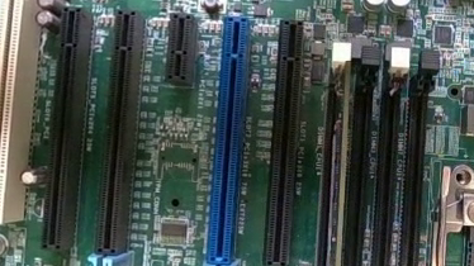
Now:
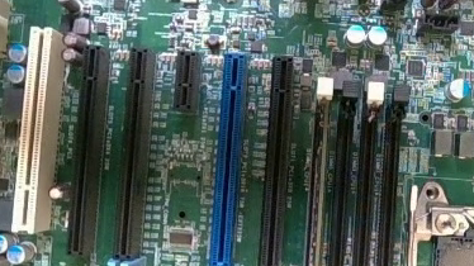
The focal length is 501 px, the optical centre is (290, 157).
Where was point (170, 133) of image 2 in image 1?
[162, 109]
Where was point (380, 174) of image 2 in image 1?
[404, 156]
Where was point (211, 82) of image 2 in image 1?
[208, 51]
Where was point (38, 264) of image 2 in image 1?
[10, 259]
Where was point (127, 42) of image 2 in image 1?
[113, 5]
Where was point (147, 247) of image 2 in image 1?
[135, 240]
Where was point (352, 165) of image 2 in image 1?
[371, 145]
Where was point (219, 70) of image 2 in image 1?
[218, 37]
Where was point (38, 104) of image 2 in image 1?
[8, 74]
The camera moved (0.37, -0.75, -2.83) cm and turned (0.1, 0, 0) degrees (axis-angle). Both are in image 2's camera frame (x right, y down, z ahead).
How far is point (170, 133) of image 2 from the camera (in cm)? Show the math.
In image 1: (162, 109)
Lens distortion: small
With the camera's turn undone = (162, 109) rotated by (-0.1, 0, 0) degrees = (162, 110)
Parallax in y = 110 - 133 = -23 px
Pixels from centre = 110 - 157 = -47 px
Depth = (focal length * move down - pixels from centre * move ahead) / parallax = (501 * (-0.75) - (-47) * (-2.83)) / (-23) = (-375.75 - 133.01) / (-23) = -508.76 / (-23) = 22.1 cm
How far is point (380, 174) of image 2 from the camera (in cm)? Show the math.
In image 1: (404, 156)
Lens distortion: small
With the camera's turn undone = (404, 156) rotated by (-0.1, 0, 0) degrees = (404, 157)
Parallax in x = 404 - 380 = 24 px
Pixels from centre = 404 - 290 = 114 px
Depth = (focal length * move right - pixels from centre * move ahead) / parallax = (501 * 0.37 - 114 * (-2.83)) / 24 = (185.37 - (-322.62)) / 24 = 507.99 / 24 = 21.2 cm
